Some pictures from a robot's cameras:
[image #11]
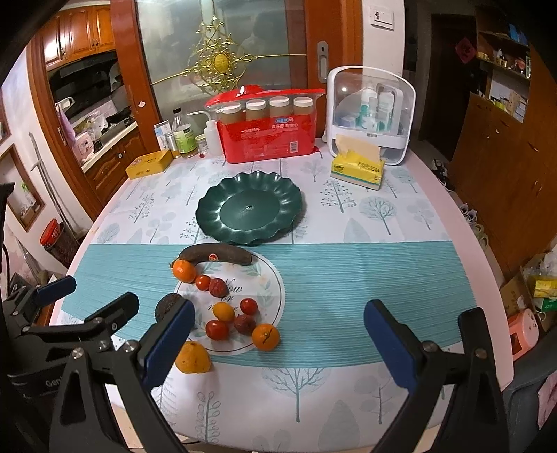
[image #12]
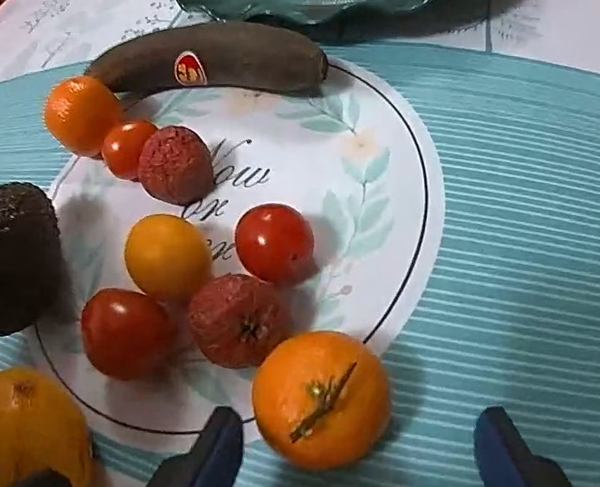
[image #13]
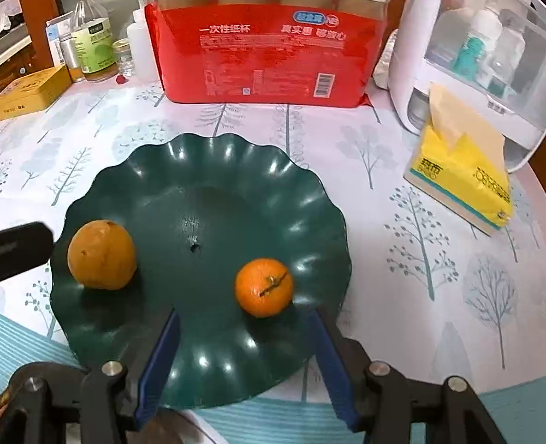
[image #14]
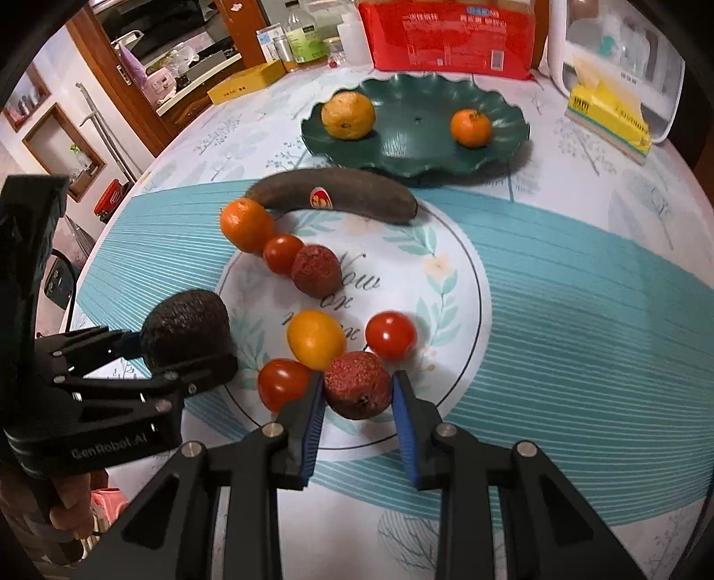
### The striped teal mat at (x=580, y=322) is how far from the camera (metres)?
0.136 metres

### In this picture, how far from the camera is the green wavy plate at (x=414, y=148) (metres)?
0.222 metres

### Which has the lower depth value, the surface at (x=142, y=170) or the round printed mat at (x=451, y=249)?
The round printed mat at (x=451, y=249)

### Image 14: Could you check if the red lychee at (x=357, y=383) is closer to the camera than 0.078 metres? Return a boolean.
False

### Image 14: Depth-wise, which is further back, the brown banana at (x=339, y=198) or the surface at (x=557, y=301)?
The brown banana at (x=339, y=198)

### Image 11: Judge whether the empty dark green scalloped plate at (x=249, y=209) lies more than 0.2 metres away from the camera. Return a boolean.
True

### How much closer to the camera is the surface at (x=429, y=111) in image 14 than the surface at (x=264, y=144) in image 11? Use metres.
0.336 metres

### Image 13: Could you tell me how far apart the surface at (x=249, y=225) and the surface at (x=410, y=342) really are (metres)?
0.167 metres

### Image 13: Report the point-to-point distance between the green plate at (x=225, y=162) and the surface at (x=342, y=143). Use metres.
0.146 metres

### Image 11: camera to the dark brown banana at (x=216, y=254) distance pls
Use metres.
0.377 metres

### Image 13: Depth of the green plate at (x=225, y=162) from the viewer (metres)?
0.265 metres

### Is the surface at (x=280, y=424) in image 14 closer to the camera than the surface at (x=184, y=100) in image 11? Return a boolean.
True

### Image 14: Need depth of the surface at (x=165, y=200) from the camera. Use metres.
0.301 metres

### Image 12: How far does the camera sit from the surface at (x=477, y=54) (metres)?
0.206 metres

